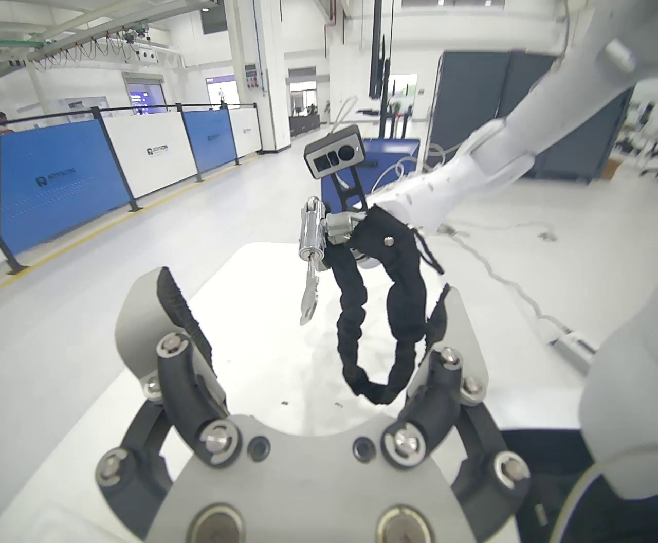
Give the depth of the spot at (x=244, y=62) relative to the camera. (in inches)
About 197 inches

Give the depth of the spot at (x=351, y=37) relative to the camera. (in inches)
About 215 inches

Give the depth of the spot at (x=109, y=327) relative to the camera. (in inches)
About 55 inches

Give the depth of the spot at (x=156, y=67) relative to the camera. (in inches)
About 189 inches

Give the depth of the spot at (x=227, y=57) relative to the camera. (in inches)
About 204 inches

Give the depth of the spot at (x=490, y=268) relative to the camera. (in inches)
About 68 inches

